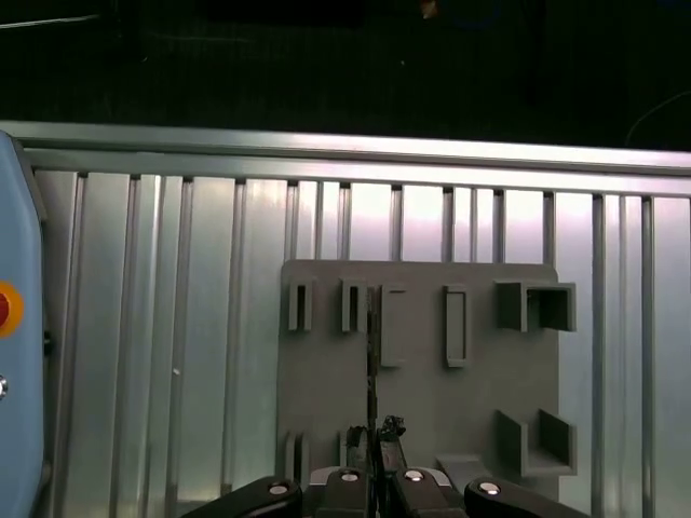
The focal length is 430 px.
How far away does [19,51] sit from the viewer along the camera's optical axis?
1112 millimetres

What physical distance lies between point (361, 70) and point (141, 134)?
95.1 centimetres

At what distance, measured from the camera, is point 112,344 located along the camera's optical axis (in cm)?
31.2

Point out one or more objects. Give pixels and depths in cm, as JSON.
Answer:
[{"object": "ribbed metal table", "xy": [204, 324], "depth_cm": 31.4}]

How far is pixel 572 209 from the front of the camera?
33.1cm

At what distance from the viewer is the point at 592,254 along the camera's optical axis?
330 mm

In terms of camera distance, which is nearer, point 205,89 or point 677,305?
point 677,305

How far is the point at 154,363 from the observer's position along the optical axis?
12.31 inches

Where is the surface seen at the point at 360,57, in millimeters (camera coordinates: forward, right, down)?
(1149, 43, -560)

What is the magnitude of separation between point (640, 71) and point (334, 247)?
1.322m

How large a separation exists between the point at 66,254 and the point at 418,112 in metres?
1.007

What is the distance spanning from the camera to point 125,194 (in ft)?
1.043

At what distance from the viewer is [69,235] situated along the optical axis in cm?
31.4

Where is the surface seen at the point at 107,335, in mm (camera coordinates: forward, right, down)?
(312, -174, 52)

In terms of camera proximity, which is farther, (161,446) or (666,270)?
(666,270)

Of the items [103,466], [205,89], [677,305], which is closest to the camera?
[103,466]

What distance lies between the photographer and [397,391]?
31.2 cm

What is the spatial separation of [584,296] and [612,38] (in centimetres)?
122.9
